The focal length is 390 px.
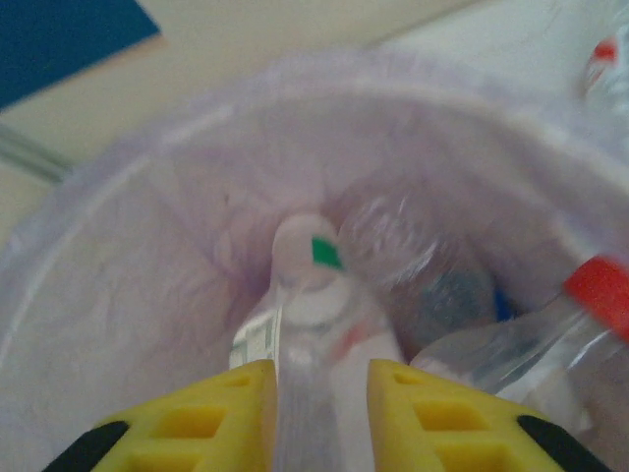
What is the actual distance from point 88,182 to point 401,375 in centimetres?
13.5

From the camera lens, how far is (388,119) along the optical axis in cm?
16.3

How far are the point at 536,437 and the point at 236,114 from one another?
0.14 metres

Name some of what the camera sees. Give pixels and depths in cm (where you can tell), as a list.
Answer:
- red-capped bottle (595, 289): 13.1 cm
- clear white-capped bottle (310, 285)

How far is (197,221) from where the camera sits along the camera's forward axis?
19.1cm

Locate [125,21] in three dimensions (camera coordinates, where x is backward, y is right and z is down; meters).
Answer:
(-0.412, -0.204, -0.231)

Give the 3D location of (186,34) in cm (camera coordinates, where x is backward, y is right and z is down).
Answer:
(-44.5, -14.9, -23.3)

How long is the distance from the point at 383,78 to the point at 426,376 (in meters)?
0.11

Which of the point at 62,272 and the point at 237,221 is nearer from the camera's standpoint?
the point at 62,272

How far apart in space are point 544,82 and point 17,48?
57.6cm

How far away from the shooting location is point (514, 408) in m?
0.07

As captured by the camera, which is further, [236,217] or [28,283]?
[236,217]

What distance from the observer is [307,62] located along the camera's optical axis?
0.14m

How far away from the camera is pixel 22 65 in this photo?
16.80 inches

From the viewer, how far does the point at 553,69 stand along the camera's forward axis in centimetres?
42.8

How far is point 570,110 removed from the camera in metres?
0.41

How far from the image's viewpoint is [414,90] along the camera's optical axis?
14.8 cm

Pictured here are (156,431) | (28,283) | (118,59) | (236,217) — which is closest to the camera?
(156,431)
